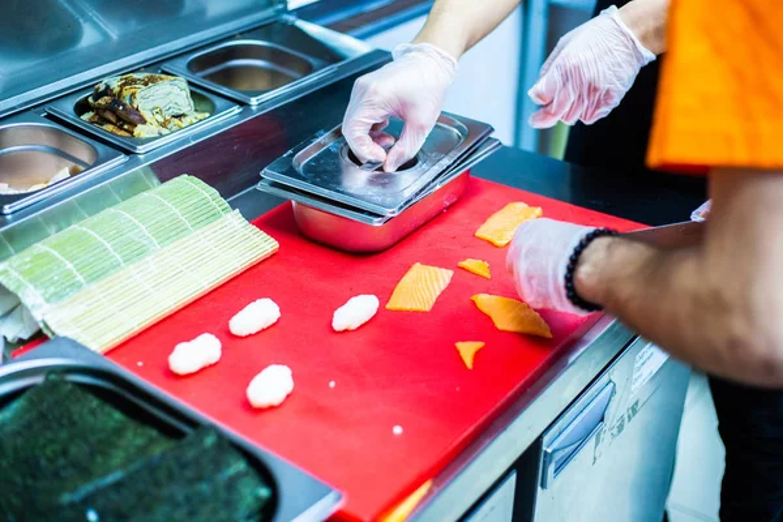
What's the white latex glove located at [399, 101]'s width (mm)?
Best guess: 89 millimetres.
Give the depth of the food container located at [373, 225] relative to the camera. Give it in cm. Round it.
It's about 121 centimetres away.
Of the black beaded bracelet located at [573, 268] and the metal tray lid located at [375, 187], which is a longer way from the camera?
The metal tray lid sits farther back.
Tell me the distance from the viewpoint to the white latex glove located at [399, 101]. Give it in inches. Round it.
Close to 50 inches.
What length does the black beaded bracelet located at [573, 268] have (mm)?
It's 70 millimetres long.
